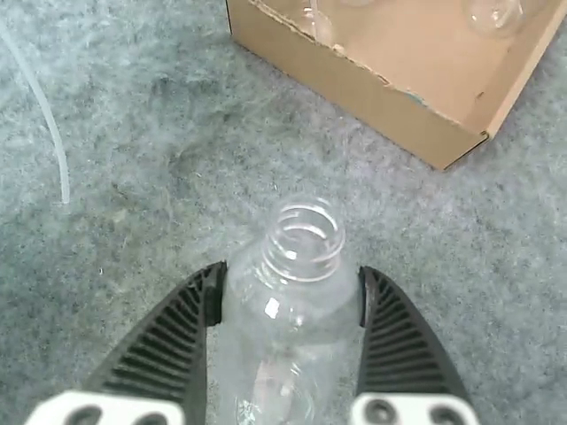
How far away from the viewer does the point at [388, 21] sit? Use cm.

The camera is 26 cm from the point at [388, 21].

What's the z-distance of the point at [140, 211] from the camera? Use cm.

The point at [140, 211] sits about 22 cm away.

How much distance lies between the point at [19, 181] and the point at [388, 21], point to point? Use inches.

About 10 in, straight-line.

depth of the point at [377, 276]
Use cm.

Approximately 13 cm.

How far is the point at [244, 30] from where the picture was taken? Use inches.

Depth: 9 in.

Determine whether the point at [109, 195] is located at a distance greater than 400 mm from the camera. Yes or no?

No

